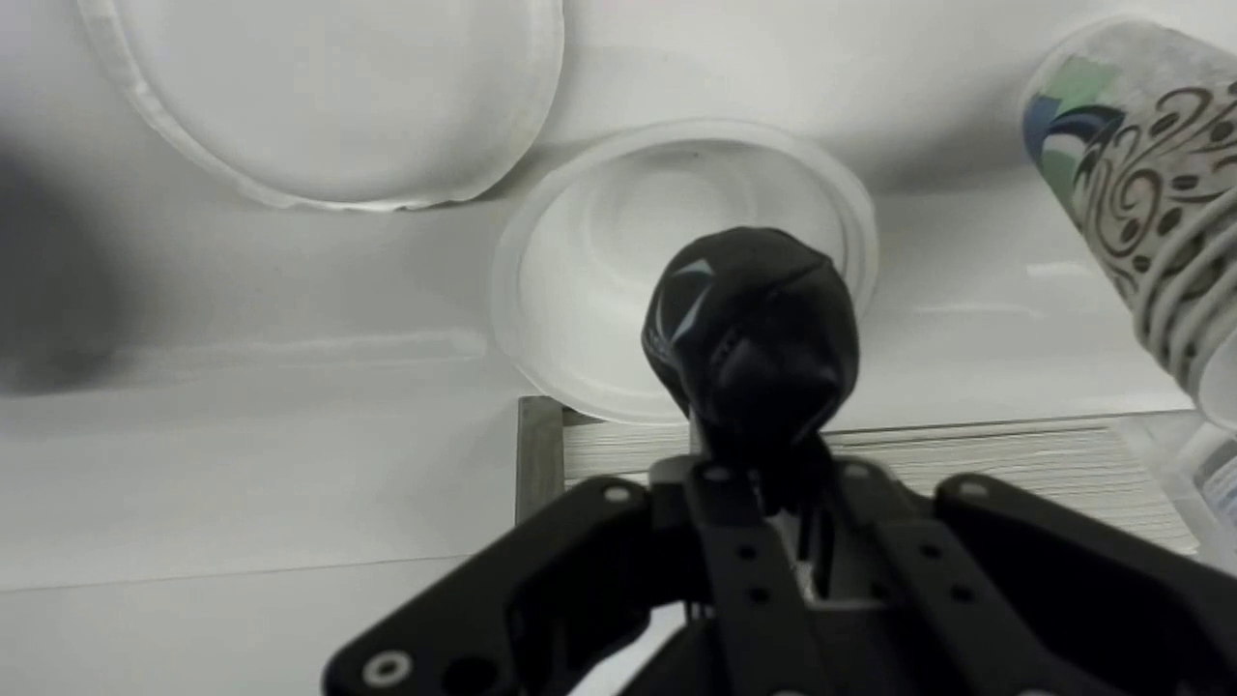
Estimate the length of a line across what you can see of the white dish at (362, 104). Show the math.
Physical size ≈ 13.9 cm
Opposite edges: (132, 105), (549, 105)
Size in the image = 549 - 132 = 417 px
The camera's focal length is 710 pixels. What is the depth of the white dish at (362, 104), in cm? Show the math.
Depth = focal length · physical size / size in the image = 710 · 13.9 / 417 = 23.7 cm
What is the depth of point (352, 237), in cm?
30.4
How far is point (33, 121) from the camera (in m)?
0.26
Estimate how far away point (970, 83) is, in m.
0.28
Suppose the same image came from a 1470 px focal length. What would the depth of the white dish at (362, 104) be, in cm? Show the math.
Depth = focal length · physical size / size in the image = 1470 · 13.9 / 417 = 49.0 cm
